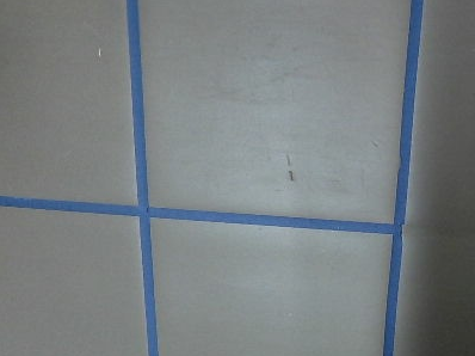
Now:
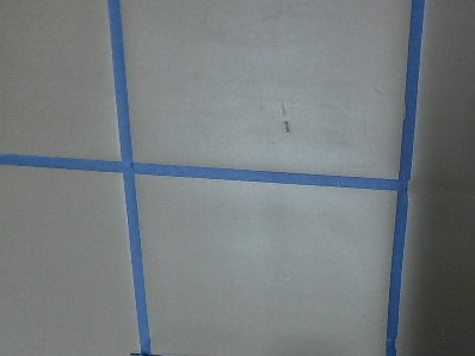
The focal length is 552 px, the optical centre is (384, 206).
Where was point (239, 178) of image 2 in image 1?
[246, 222]
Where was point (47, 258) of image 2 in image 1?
[66, 294]
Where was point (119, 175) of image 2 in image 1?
[136, 218]
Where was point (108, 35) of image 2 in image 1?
[129, 92]
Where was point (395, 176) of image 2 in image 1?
[390, 220]
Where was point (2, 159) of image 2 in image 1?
[28, 203]
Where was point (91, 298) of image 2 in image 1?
[106, 331]
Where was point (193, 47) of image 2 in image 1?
[207, 104]
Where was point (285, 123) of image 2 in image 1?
[290, 172]
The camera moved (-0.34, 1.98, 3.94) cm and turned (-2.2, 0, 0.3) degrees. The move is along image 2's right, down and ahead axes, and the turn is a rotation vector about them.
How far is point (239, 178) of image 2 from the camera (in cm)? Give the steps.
In image 1: (246, 222)
Lens distortion: small
Corrected for the turn = (246, 222) rotated by (2.2, 0, -0.3) degrees = (246, 202)
Parallax in y = 202 - 178 = 24 px
Pixels from centre = 202 - 206 = -4 px
Depth = (focal length * move down - pixels from centre * move ahead) / parallax = (552 * 1.98 - (-4) * 3.94) / 24 = (1092.96 - (-15.76)) / 24 = 1108.72 / 24 = 46.2 cm
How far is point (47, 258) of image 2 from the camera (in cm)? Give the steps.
In image 1: (66, 294)
Lens distortion: small
Corrected for the turn = (66, 294) rotated by (2.2, 0, -0.3) degrees = (68, 274)
Parallax in x = 68 - 47 = 21 px
Pixels from centre = 68 - 384 = -316 px
Depth = (focal length * move right - pixels from centre * move ahead) / parallax = (552 * (-0.34) - (-316) * 3.94) / 21 = (-187.68 - (-1245.04)) / 21 = 1057.36 / 21 = 50.4 cm
